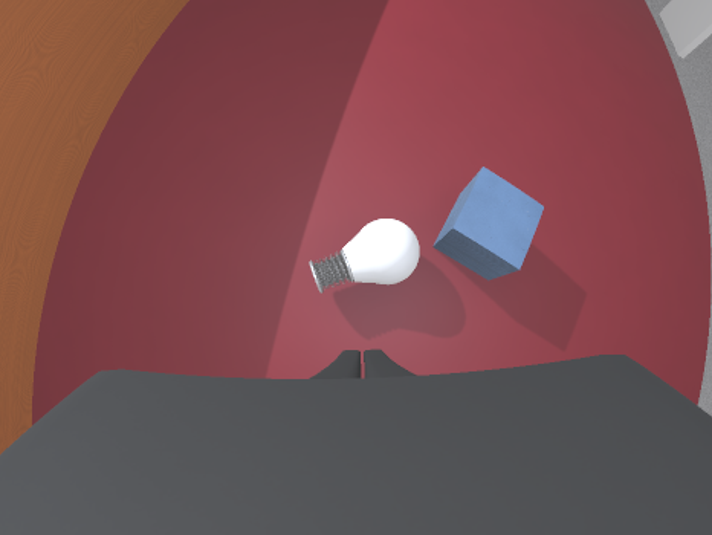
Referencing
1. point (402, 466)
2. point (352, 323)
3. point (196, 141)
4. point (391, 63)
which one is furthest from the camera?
point (391, 63)

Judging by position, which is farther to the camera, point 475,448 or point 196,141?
point 196,141

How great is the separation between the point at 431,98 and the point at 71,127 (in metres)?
0.46

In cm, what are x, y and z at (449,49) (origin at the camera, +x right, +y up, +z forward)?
(10.3, 24.7, 31.7)

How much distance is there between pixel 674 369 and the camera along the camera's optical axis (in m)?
0.26

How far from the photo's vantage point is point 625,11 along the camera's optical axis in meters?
0.38

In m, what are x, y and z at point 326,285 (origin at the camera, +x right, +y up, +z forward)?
(-0.021, -0.013, 0.241)

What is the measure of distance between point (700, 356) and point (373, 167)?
0.48 metres

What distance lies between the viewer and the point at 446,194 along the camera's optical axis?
0.28m

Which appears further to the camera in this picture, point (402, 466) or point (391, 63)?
point (391, 63)

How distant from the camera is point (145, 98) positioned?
29.9cm

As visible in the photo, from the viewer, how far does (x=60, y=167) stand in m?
0.32

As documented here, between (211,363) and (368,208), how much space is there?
0.18 meters

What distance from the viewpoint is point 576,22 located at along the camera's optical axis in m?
0.35

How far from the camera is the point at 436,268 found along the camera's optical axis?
273 mm

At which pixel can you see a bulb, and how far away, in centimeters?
[372,256], 22.8 centimeters

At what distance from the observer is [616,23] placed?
1.181 ft

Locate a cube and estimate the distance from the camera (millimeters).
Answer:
(489, 226), 222 millimeters

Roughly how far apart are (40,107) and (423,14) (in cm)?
48.1
